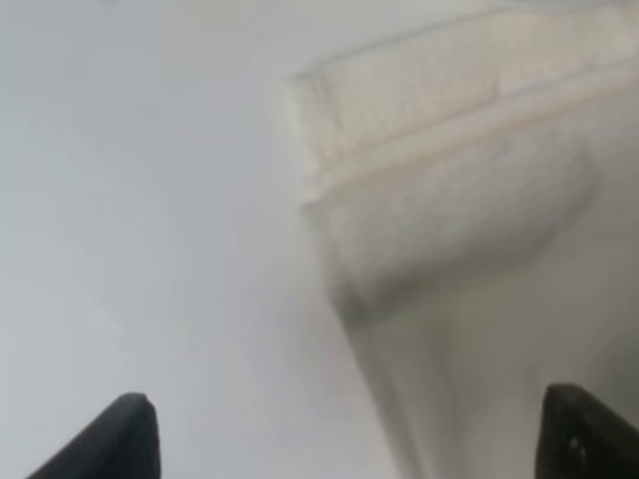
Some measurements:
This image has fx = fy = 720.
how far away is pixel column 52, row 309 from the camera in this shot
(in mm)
159 millimetres.
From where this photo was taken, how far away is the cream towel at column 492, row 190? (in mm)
150 millimetres.
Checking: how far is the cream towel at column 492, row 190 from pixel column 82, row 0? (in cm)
9.5 centimetres.
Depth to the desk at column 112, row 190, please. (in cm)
15.6 centimetres.
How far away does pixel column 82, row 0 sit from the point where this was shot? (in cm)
15.3 centimetres.
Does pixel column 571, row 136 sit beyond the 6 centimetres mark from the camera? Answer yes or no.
Yes.
